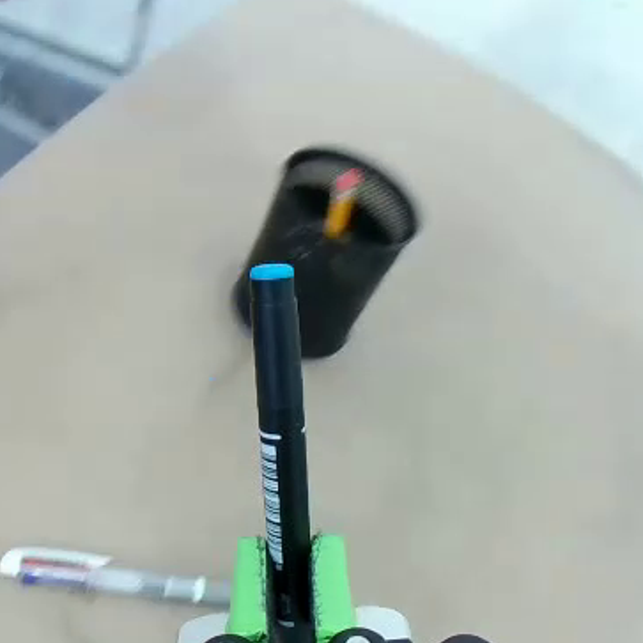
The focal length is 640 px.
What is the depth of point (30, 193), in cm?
39.6
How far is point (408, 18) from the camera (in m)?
1.55
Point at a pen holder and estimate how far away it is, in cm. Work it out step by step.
Position in the image: (339, 271)
Edge pixels: (266, 221), (378, 282)
Apparent size = √((378 - 266)² + (282 - 221)²) = 128 px
Actual size ≈ 6.9 cm
Depth = focal length × actual size / apparent size = 640 × 6.9 / 128 = 34.5 cm
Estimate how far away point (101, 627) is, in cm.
27.3
